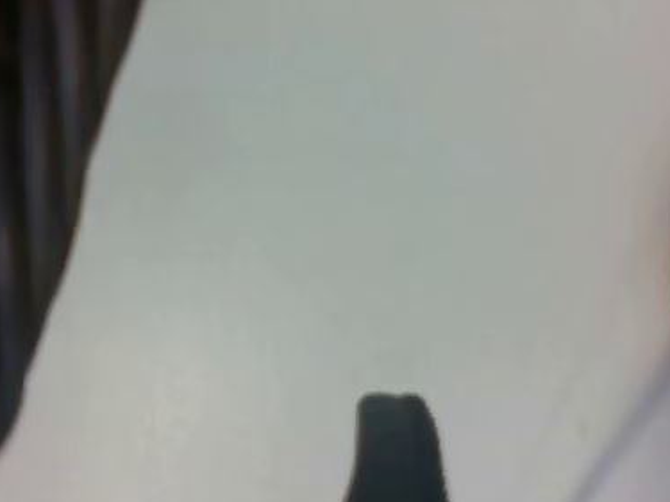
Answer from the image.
I need to know if the spot at (603, 133) is closer than 0.18 m to the camera. True or false?
false
I want to know how far the spot at (115, 252) is from the camera.
0.261 m
From where this photo was taken, how far away is the spot at (538, 485)?
0.277 m
What is the depth value of the spot at (397, 61)?
0.256 m
Please tell me the depth of the spot at (458, 293) as seen from the camera.
0.267 m
How far off is the spot at (163, 426) from whoever took this picture?
0.267 m
